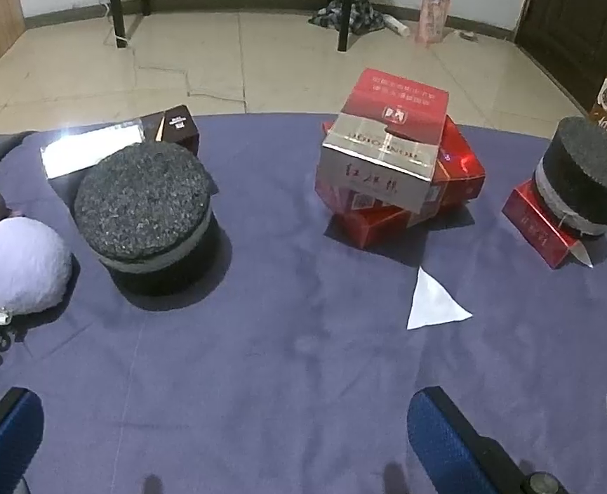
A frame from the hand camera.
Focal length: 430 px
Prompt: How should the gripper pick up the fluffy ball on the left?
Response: Close gently around its sides, since it looks soft and could be squashed.

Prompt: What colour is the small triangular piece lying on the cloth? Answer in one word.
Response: White

Prompt: The surface at x=37, y=72 or the small dark box seen at x=179, y=125: which one is nearer the camera?
Response: the small dark box seen at x=179, y=125

Prompt: I'd like the distance from the camera to the black foam cylinder seen at x=583, y=178.
Response: 220 millimeters

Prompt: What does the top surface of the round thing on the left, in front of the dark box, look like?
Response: It has a rough, grainy texture with lighter flecks.

